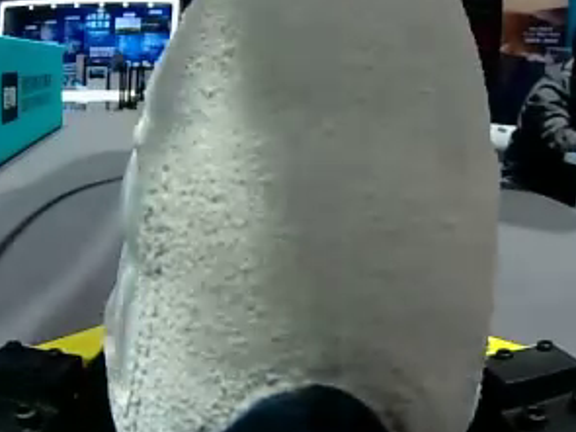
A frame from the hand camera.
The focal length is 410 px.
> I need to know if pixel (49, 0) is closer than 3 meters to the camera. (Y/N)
N.
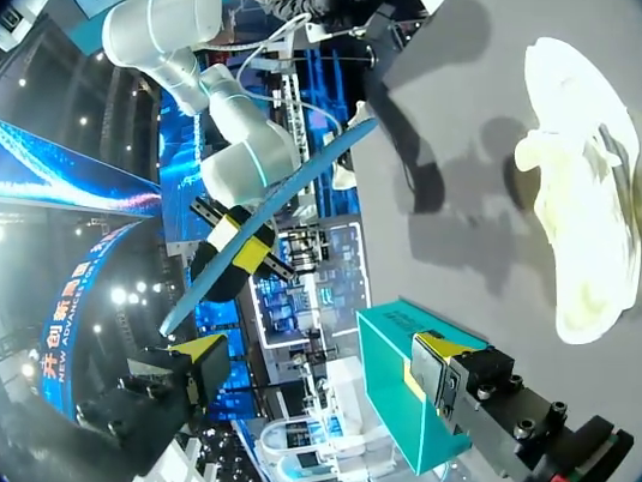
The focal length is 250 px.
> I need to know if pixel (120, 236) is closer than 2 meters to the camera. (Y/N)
N.
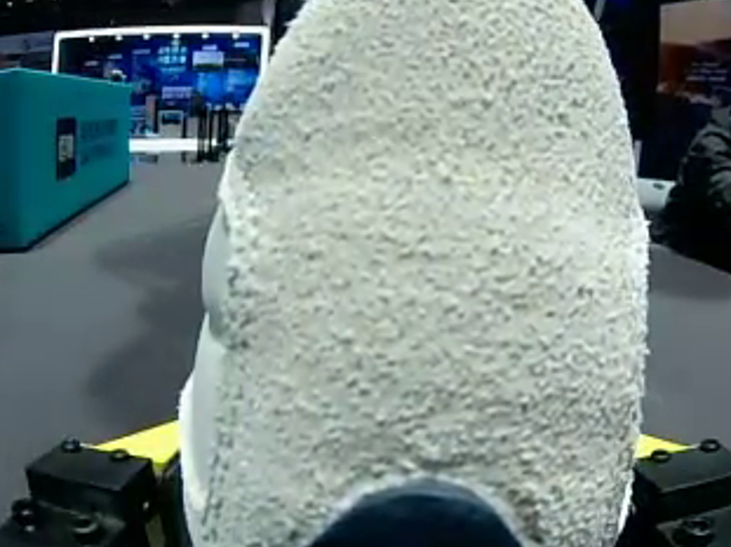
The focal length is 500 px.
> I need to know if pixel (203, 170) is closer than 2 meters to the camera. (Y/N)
Y.
